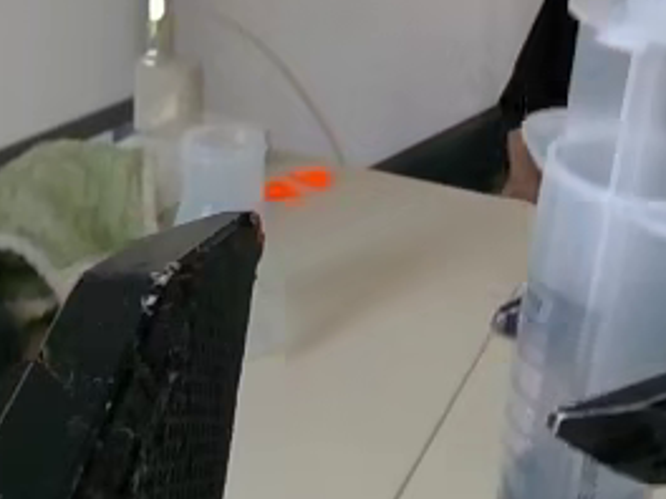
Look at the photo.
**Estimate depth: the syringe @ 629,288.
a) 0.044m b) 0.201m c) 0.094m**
b

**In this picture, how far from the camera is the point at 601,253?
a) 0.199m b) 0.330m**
a

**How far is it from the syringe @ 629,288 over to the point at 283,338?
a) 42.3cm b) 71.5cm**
a

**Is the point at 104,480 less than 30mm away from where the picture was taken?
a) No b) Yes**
a

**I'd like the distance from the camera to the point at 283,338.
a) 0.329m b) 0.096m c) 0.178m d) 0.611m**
d

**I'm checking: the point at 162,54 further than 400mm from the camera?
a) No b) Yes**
b

